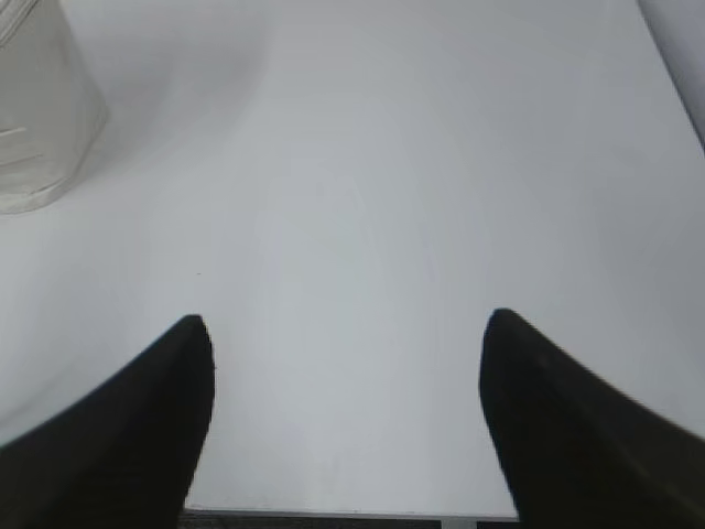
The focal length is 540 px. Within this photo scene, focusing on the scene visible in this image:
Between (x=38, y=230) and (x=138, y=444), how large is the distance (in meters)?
0.393

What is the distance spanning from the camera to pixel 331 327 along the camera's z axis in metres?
0.356

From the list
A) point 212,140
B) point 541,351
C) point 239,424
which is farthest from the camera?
point 212,140

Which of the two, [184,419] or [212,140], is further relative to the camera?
[212,140]

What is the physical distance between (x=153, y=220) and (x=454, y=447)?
0.272 meters

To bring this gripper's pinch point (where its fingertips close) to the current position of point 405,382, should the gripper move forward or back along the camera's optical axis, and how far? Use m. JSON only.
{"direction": "forward", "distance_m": 0.211}

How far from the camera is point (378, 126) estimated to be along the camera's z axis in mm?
474

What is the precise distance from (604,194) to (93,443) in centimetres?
41.9

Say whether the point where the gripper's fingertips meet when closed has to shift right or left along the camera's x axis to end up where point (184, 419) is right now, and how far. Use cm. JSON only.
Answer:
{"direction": "left", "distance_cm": 3.1}

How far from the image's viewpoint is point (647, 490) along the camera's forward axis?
0.198 feet

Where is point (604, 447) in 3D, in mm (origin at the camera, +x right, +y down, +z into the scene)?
(32, 26, 71)

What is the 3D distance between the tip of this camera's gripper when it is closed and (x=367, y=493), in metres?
0.206

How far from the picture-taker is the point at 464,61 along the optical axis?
52.6 cm

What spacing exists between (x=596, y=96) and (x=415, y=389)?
1.074 feet

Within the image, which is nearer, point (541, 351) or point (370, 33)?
point (541, 351)

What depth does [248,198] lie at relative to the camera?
427 millimetres

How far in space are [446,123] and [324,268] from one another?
7.16 inches

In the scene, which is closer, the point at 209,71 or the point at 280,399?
the point at 280,399

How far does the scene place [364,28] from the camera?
565mm

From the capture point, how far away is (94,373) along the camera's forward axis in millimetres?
342

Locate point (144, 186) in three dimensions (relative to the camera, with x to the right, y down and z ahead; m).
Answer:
(-0.169, -0.046, 0.438)

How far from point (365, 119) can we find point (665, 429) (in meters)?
0.428

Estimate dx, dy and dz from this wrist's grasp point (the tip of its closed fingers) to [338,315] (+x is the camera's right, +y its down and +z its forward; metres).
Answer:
(-0.010, 0.022, 0.241)

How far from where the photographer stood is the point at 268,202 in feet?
1.392

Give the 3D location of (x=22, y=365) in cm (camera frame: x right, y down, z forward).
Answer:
(-21.1, 7.7, 34.7)

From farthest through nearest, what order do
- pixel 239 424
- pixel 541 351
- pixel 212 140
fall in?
pixel 212 140
pixel 239 424
pixel 541 351

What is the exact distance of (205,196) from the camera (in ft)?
1.411
